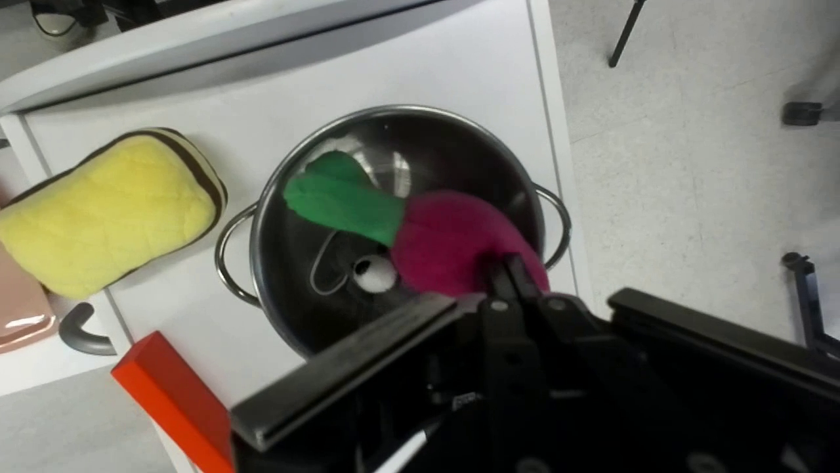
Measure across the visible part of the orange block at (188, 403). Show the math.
Physical size ≈ 3.0 cm
Edges: (162, 428), (206, 387)
Size in pixels = √((206 - 162)² + (428 - 387)²) = 60 px
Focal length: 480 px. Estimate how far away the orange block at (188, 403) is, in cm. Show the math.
Distance from the camera = focal length · physical size / size in pixels = 480 · 3.0 / 60 = 24.0 cm
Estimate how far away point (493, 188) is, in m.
0.209
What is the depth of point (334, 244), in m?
0.231
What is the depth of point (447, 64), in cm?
23.0
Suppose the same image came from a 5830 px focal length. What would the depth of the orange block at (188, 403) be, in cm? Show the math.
Distance from the camera = focal length · physical size / size in pixels = 5830 · 3.0 / 60 = 291.5 cm
